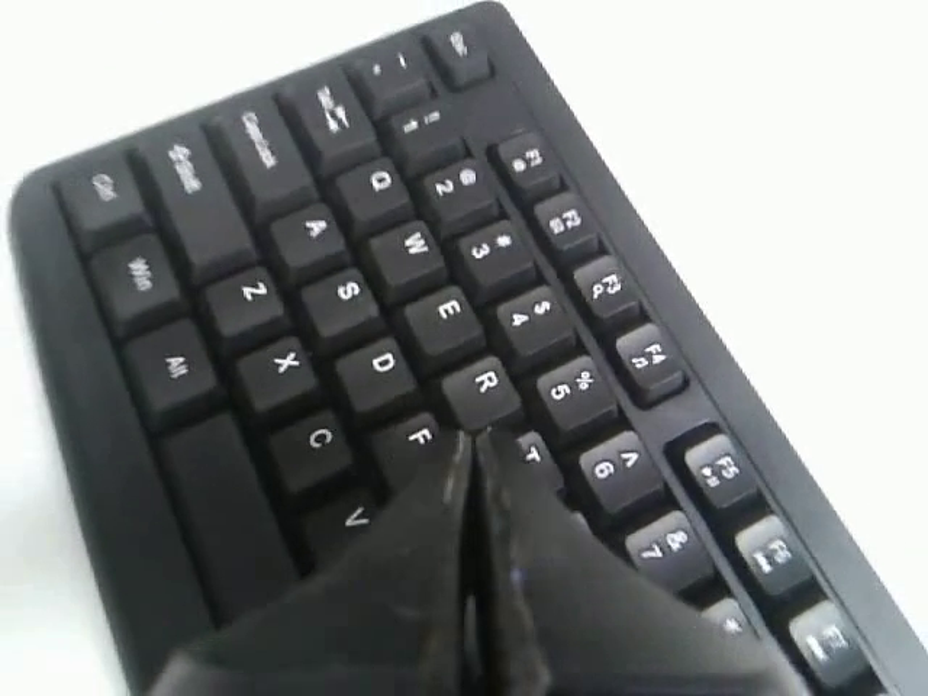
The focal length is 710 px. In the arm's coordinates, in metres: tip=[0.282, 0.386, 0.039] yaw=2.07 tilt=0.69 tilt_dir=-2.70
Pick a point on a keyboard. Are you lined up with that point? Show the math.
Keyboard: pixel (369, 253)
Spot straight below the gripper: (460, 529)
Offset right in the picture ≈ -0.022 m
Offset up in the picture ≈ 0.062 m
Picture right, in the arm's axes = (cos(yaw), sin(yaw)) = (cos(2.07), sin(2.07)) = (-0.479, 0.878)
Picture up, in the arm's axes = (-sin(yaw), cos(yaw)) = (-0.878, -0.479)
Move = offset right · picture right + offset up · picture up = -0.022 · (-0.479, 0.878) + 0.062 · (-0.878, -0.479) = (-0.044, -0.049) m
Target = tip + move = (0.282, 0.386) + (-0.044, -0.049) = (0.238, 0.337) m
Length of the move = √((-0.044)² + (-0.049)²) = 0.066 m
Lined up (within 0.02 m)? 0.066 ≥ 0.02, so no
